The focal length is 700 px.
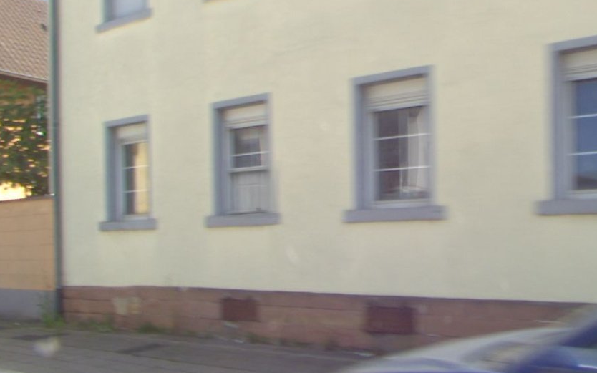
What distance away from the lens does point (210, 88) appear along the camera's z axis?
1003 centimetres

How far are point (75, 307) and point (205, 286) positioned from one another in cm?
305

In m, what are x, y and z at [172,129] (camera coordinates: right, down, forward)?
(-1.76, -0.77, 10.57)

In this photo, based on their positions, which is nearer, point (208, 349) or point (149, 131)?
point (208, 349)

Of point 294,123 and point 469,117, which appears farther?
point 294,123

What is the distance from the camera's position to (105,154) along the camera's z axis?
11.7 metres

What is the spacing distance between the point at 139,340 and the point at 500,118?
5661mm

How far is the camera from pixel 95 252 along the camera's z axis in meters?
11.7

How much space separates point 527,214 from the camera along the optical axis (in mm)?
6851

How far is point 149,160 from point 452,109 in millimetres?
5075

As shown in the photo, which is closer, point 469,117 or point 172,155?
point 469,117

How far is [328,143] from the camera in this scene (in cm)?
861

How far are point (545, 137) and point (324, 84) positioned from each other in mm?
2952

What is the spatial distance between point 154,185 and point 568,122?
6254 millimetres

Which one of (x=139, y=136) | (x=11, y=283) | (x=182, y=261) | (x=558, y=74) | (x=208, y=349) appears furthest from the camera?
(x=11, y=283)

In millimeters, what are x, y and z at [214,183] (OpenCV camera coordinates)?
(-1126, -28, 9997)

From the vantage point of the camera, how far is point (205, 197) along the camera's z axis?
10049 mm

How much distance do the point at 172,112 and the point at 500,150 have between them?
523cm

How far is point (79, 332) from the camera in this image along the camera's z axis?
423 inches

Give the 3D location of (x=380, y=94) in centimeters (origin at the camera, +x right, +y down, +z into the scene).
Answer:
(99, -105, 837)

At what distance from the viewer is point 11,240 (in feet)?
44.1

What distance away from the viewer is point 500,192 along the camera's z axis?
7076 millimetres

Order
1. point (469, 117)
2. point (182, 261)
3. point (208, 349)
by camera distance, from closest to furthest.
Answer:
1. point (469, 117)
2. point (208, 349)
3. point (182, 261)
